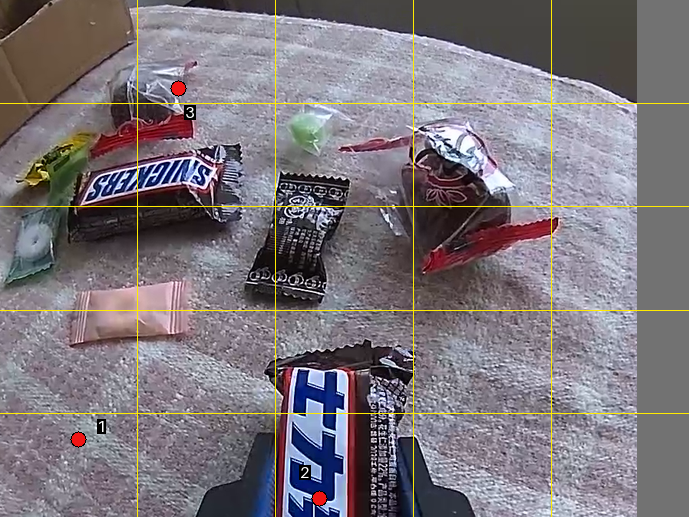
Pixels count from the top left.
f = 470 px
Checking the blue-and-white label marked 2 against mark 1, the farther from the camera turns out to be mark 1.
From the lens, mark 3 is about 21 cm away.
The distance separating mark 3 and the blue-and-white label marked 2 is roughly 19 cm.
